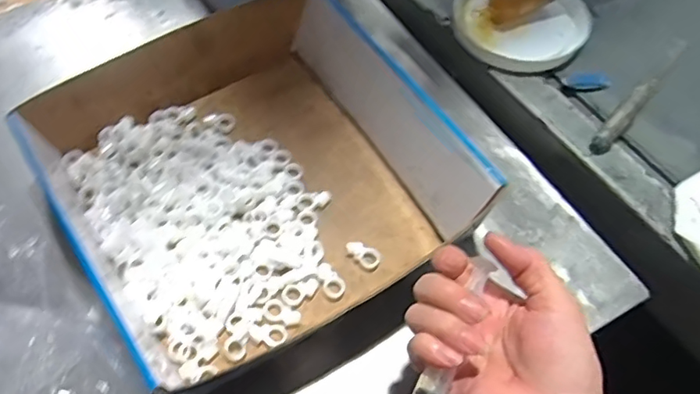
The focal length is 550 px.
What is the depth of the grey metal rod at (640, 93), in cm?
49.7
